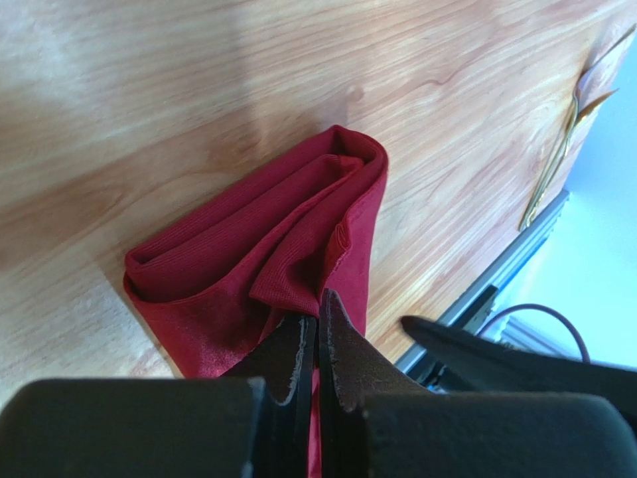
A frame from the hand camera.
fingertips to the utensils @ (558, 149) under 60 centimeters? yes
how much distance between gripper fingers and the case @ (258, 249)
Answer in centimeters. It measures 3.4 centimeters.
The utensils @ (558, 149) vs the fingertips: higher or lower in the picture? In the picture, the utensils @ (558, 149) appears higher than the fingertips.
